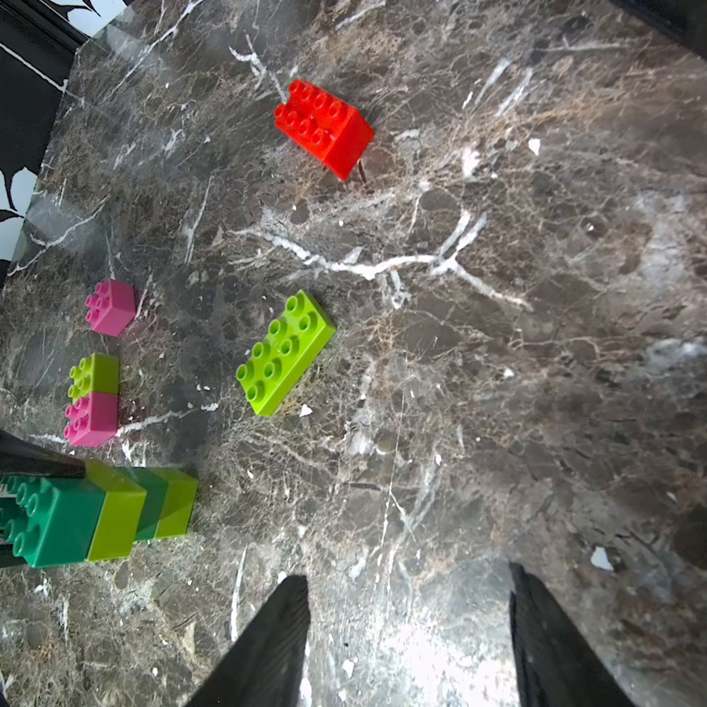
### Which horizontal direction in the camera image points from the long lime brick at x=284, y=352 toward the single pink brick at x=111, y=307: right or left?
left

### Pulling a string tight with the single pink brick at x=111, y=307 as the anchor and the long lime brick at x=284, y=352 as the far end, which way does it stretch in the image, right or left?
right

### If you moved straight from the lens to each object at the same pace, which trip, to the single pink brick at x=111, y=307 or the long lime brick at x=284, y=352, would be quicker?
the long lime brick

